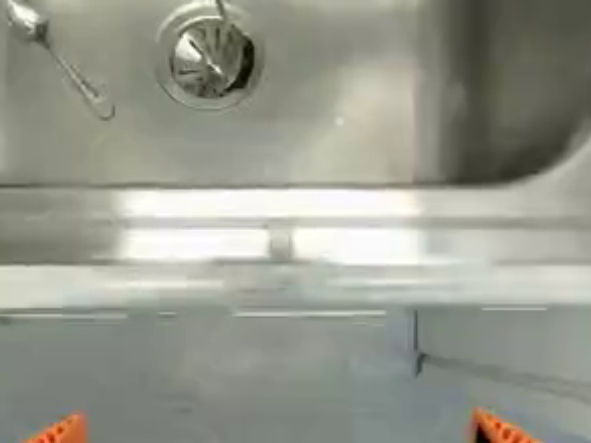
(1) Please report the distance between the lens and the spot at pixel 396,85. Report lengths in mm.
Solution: 401 mm
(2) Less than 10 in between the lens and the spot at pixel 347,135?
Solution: no
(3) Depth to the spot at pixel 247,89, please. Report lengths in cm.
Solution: 39.5 cm
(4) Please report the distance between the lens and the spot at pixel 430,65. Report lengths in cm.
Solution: 39.8 cm
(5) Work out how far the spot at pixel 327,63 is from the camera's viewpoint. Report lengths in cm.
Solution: 43.2 cm
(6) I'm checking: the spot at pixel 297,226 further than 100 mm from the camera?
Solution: yes
